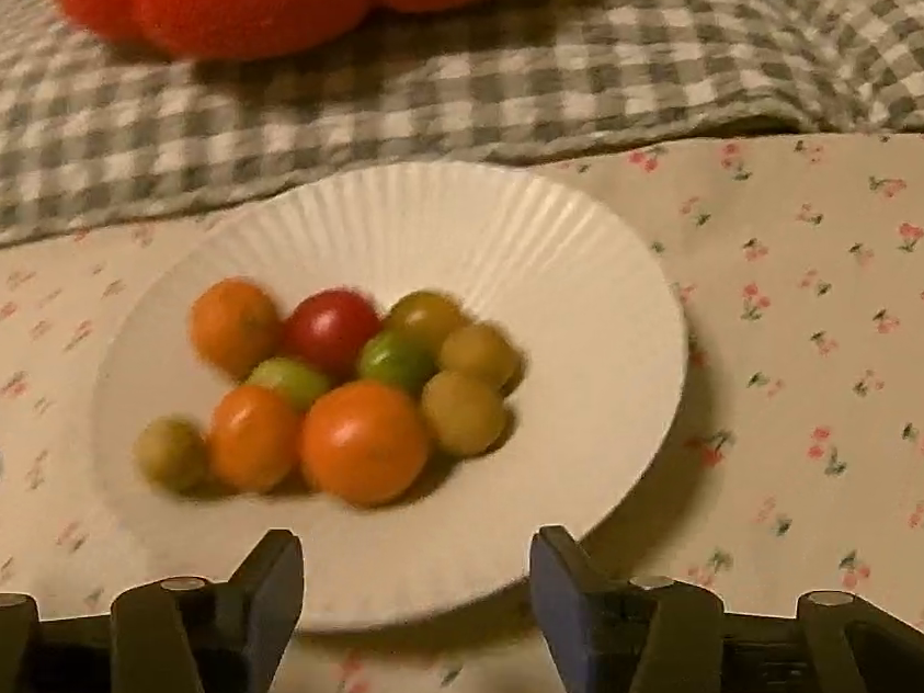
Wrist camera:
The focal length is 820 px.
[INFO] farthest of the yellow-brown fruit and the white ribbed plate: white ribbed plate
[INFO] the white ribbed plate est. width (cm): 20.5
[INFO] the cherry-print cloth distance from viewpoint (cm): 27.5
